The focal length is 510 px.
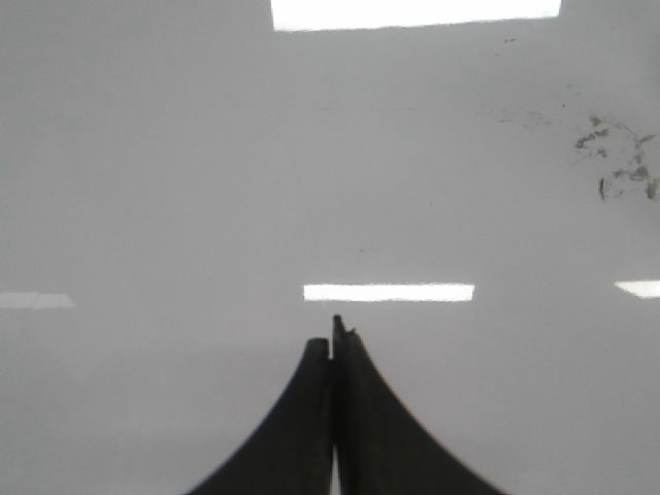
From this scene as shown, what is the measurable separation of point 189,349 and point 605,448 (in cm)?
27.0

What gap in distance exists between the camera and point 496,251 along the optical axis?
0.335m

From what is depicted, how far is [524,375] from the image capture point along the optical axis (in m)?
0.324

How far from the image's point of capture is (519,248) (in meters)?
0.334

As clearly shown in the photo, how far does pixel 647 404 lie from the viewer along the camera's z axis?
320mm

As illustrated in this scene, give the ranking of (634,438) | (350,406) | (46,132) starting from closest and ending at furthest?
(350,406)
(634,438)
(46,132)

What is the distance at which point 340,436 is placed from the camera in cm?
9.3

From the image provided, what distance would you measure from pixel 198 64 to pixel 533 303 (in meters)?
0.279

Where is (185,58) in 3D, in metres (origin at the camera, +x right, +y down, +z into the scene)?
(-0.100, -0.125, 0.359)

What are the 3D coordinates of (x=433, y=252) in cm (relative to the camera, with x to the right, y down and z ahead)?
(7.1, 1.1, 33.6)

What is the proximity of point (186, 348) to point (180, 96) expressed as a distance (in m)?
0.172

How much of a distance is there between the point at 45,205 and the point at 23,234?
24 millimetres

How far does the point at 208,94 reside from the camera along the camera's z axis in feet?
1.166

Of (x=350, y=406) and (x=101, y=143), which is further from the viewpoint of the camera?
(x=101, y=143)

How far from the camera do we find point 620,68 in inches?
13.70

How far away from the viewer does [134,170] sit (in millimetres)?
350

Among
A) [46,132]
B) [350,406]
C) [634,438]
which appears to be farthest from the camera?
[46,132]

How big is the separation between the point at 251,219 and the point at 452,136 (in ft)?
0.484

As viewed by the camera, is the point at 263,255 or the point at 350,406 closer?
the point at 350,406

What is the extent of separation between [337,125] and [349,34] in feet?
0.216

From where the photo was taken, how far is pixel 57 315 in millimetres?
339

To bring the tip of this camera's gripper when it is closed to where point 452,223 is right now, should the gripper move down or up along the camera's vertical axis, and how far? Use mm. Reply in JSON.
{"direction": "up", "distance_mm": 40}

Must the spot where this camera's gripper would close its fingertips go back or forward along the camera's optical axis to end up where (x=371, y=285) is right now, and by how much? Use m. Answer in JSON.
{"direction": "forward", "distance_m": 0.218}

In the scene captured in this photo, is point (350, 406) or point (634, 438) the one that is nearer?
point (350, 406)

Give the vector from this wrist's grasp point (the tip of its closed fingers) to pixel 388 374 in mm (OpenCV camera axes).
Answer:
(36, 57, 210)

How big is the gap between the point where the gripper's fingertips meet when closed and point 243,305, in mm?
227

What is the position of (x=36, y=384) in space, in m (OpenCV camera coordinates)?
(-0.188, 0.096, 0.332)
